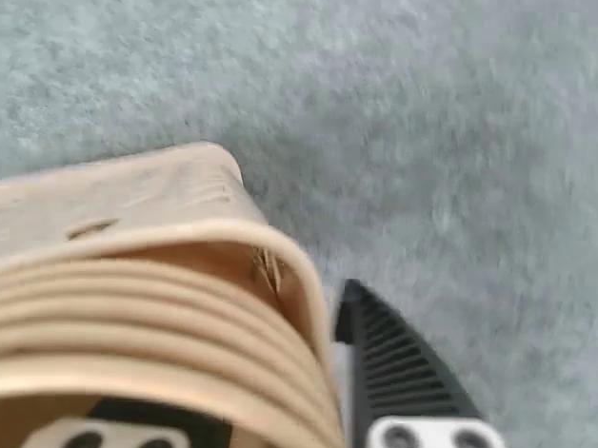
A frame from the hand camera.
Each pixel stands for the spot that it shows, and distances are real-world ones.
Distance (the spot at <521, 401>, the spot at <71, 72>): 29.5 cm
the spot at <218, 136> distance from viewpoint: 22.4 cm
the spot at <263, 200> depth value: 22.5 cm
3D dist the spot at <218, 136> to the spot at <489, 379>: 19.3 cm
